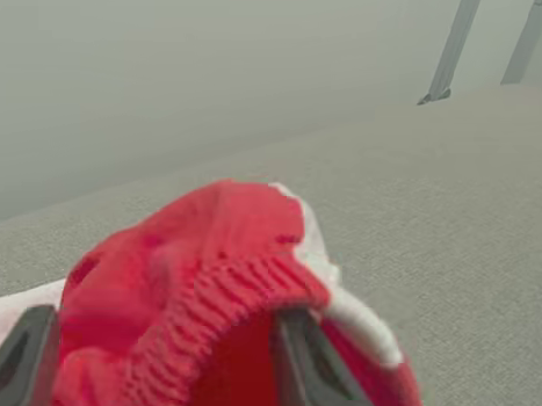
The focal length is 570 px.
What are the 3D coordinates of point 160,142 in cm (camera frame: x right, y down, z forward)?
(-15.0, -8.3, 77.6)

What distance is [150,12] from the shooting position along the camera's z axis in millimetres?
669

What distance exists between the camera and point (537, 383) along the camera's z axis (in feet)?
0.866

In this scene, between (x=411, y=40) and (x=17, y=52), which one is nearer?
(x=17, y=52)

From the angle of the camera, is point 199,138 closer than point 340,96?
Yes

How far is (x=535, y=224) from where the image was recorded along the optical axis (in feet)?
1.289

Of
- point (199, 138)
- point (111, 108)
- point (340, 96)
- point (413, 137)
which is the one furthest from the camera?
point (340, 96)

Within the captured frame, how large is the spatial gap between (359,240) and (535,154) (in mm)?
226

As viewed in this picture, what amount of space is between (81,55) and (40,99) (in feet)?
0.225

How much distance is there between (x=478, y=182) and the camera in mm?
435

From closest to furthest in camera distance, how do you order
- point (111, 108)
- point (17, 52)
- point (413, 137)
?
point (413, 137) < point (17, 52) < point (111, 108)

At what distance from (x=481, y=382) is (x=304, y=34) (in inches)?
26.91

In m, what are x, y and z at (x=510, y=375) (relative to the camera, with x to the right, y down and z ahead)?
(0.104, 0.077, 0.266)

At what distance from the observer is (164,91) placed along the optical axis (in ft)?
2.422

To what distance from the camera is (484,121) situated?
0.559m

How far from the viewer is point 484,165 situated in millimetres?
467

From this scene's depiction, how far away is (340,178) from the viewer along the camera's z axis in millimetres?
417

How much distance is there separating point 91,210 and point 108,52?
36.1 centimetres

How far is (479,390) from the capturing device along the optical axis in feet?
0.834

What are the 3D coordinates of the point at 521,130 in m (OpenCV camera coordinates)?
(0.210, -0.059, 0.545)

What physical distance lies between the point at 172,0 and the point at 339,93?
1.260 ft

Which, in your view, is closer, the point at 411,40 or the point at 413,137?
the point at 413,137

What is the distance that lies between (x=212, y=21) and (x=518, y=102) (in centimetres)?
35.7
